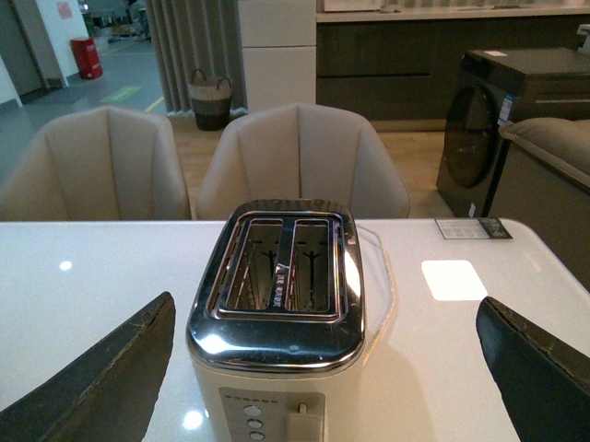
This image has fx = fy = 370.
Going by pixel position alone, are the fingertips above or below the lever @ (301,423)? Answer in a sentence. In the photo, the fingertips are above the lever @ (301,423).
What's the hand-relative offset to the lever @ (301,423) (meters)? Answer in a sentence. Using the gripper's own axes, the move from the fingertips to the lever @ (301,423) is 0.003 m to the left, 0.206 m down and 0.093 m forward.
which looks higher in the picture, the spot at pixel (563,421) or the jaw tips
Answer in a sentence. In the picture, the jaw tips appear higher than the spot at pixel (563,421).
